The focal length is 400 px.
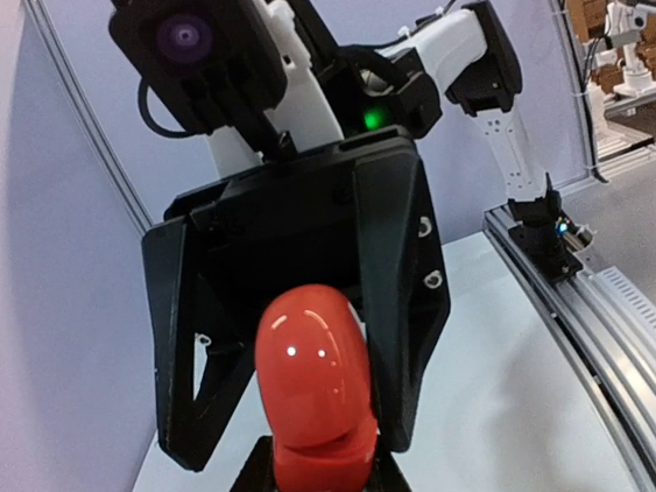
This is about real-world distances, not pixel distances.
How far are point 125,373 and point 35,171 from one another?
0.413 meters

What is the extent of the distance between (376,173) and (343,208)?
20 mm

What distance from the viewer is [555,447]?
35.6 cm

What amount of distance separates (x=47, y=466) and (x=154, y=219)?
0.607 meters

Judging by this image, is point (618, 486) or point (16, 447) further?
point (16, 447)

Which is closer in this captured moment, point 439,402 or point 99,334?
point 439,402

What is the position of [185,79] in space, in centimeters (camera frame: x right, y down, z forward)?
(-3.9, -4.6, 9.8)

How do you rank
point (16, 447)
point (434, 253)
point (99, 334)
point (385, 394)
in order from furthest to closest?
point (99, 334) → point (16, 447) → point (434, 253) → point (385, 394)

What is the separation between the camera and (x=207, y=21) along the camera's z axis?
85mm

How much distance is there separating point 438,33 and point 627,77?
1.252 meters

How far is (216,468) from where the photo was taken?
525mm

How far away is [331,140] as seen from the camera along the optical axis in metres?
0.144

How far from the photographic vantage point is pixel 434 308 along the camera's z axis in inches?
5.08

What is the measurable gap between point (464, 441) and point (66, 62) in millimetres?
1037

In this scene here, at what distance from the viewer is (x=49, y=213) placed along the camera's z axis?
23.43 inches

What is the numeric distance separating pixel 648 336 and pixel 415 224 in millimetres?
518

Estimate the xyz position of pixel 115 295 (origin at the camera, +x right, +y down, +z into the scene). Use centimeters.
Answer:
(-42.2, 9.9, 70.9)

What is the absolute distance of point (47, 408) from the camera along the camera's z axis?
0.453m

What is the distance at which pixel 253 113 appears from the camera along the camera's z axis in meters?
0.111

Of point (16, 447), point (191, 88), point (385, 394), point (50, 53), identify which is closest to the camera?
point (385, 394)

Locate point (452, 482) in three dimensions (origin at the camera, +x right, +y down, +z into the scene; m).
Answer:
(0.142, 0.266, 0.380)

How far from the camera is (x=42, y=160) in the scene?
606 mm

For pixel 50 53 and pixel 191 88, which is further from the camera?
pixel 50 53
